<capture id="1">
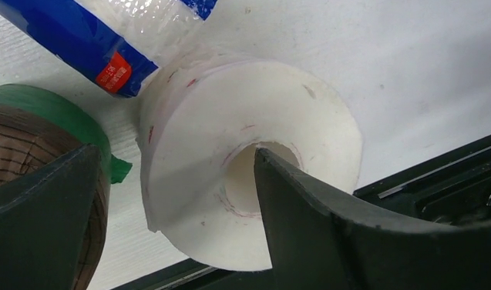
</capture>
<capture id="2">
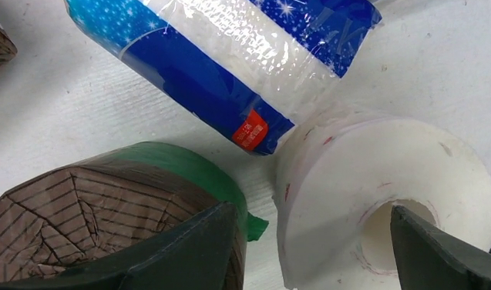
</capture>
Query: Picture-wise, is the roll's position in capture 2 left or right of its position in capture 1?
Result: right
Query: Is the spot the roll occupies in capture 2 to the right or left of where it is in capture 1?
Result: right
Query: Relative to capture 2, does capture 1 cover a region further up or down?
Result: down
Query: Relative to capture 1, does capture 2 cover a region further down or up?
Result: up
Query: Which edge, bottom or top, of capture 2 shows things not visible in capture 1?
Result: top
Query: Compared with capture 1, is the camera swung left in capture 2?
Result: yes
